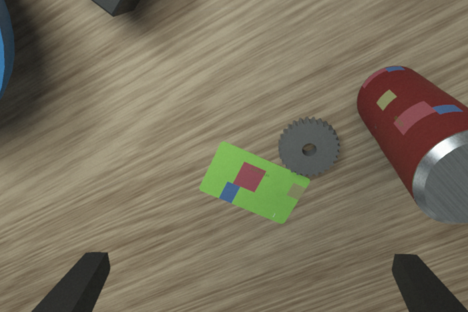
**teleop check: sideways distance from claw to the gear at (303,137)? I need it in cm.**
4.2 cm to the right

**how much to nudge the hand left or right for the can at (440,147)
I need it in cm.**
8.8 cm to the right

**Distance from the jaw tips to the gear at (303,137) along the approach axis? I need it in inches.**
Approximately 8.0 in

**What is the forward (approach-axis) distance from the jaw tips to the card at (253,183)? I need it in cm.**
Approximately 21.7 cm

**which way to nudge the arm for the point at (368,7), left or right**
Right

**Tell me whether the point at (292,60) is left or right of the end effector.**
Right

